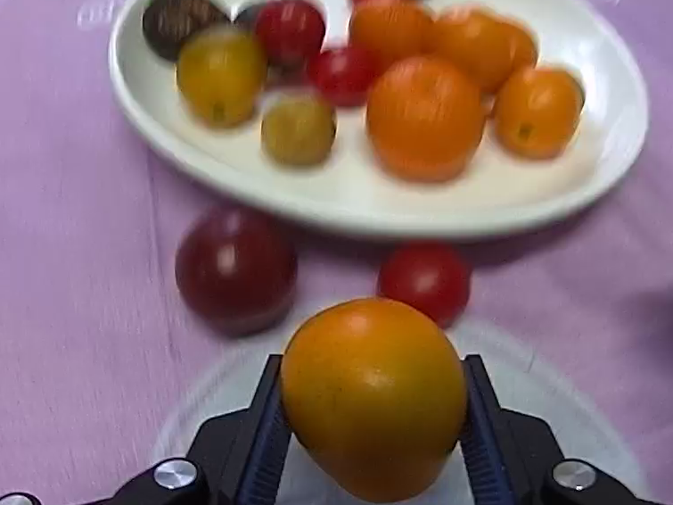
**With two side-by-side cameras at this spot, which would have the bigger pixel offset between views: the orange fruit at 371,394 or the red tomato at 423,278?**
the orange fruit

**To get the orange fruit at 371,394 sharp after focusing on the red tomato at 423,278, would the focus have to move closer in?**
yes

